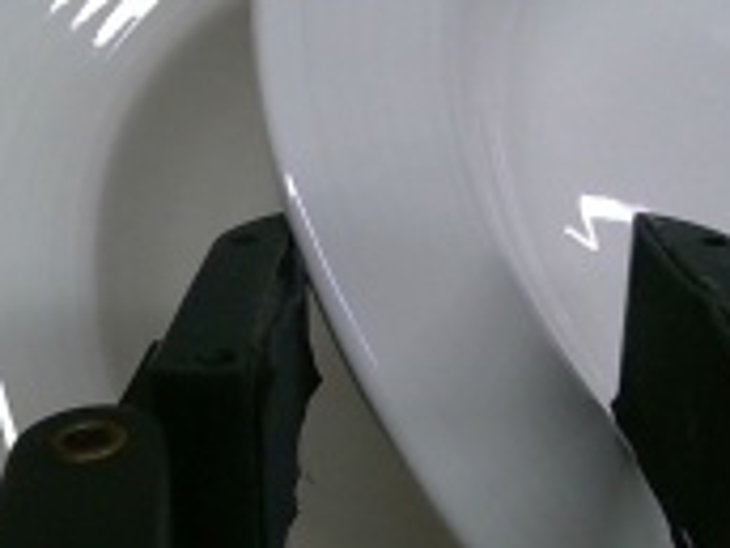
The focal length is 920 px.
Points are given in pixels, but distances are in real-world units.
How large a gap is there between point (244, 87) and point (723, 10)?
0.327ft

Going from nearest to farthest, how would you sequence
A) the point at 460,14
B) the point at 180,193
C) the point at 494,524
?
1. the point at 494,524
2. the point at 460,14
3. the point at 180,193

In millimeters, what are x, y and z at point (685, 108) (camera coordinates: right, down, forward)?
(62, -32, 175)

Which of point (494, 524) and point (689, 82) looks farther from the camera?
point (689, 82)

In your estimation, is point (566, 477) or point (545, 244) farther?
point (545, 244)

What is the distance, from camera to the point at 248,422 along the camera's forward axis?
0.075m

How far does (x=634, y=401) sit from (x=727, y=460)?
0.018 m

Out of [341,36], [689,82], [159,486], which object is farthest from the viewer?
[689,82]

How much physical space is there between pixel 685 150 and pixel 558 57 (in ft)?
0.100

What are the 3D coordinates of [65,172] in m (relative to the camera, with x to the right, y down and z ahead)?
(-0.043, -0.015, 0.134)

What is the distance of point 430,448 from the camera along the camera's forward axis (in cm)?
8.9

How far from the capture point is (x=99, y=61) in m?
0.144

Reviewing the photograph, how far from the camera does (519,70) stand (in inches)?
6.27

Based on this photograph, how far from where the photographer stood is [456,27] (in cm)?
12.5

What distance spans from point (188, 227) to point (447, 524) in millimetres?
85

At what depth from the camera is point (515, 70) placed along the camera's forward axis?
6.24 inches

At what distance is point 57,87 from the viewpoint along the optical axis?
0.457ft

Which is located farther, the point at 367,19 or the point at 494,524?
the point at 367,19

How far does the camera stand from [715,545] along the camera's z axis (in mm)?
79

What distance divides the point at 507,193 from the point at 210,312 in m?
0.070

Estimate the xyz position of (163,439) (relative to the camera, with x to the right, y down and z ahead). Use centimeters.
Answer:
(-1.5, 1.3, 7.2)

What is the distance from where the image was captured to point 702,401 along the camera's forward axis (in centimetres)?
8.1
